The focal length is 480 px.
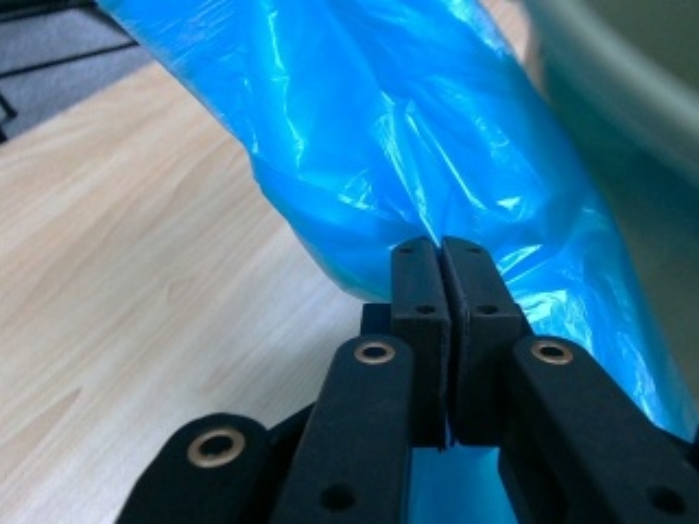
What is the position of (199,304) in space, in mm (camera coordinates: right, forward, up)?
(-88, 291, -25)

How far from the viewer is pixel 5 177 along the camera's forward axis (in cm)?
34.7

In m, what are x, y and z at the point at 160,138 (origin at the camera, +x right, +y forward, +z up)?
(-0.144, 0.376, 0.095)

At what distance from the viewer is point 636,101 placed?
9.7cm

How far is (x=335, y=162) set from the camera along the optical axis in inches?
4.97

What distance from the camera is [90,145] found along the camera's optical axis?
369 mm

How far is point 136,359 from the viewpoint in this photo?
27.0cm

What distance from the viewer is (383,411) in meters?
0.06

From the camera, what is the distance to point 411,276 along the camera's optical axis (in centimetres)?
9.2

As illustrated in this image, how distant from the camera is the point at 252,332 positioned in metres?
0.28

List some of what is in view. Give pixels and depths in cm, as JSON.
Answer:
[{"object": "bag", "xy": [387, 121], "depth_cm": 12.6}]

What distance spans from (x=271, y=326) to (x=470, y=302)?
21.4cm

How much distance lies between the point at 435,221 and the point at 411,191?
10 millimetres

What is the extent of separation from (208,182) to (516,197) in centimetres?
27.4

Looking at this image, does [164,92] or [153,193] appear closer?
[153,193]

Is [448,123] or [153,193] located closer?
[448,123]

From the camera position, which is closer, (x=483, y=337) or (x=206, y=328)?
(x=483, y=337)

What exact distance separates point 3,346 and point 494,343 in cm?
29.1
